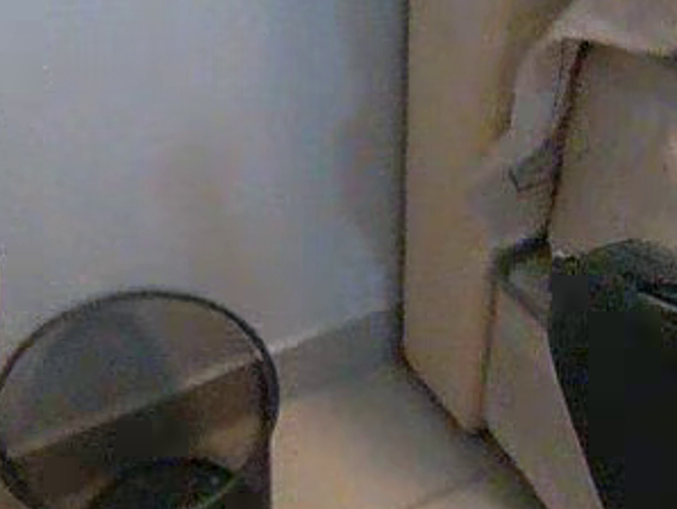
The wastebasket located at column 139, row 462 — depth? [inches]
38.2 inches.
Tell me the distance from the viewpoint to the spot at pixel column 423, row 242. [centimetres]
93.1 centimetres.
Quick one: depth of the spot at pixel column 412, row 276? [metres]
0.984 metres.
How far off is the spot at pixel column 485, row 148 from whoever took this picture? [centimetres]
75.5 centimetres.
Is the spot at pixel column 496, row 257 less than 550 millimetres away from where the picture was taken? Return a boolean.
False
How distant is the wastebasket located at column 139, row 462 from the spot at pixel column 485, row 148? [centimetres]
49.3 centimetres.
